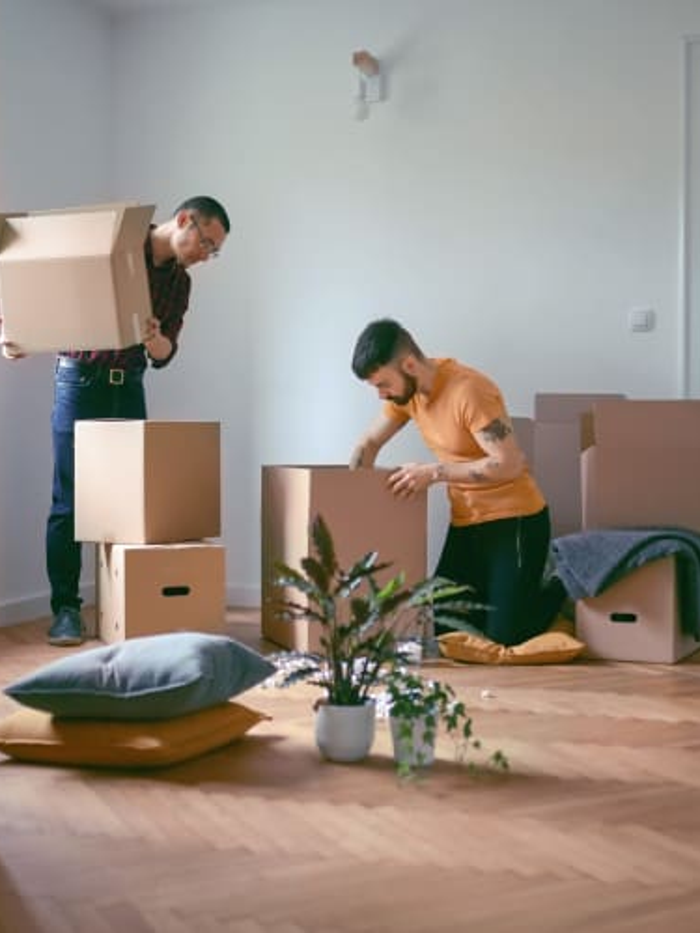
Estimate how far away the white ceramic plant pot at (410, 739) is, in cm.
263.1
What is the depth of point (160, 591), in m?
4.047
